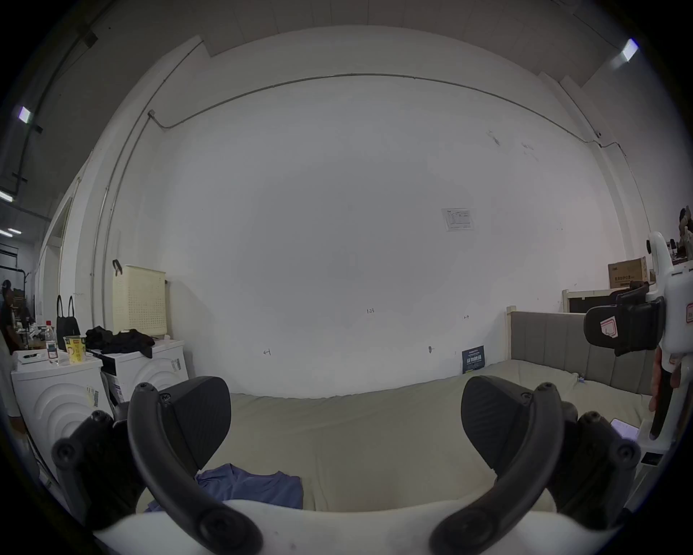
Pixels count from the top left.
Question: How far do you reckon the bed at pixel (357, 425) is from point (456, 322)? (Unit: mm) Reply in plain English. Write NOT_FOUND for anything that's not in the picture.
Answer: The direct distance between the bed at pixel (357, 425) and point (456, 322) works out to 832 millimeters.

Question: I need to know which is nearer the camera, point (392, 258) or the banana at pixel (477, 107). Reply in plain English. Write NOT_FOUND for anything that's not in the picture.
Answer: NOT_FOUND

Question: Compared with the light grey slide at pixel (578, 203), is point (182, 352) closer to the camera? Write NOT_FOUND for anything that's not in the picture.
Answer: NOT_FOUND

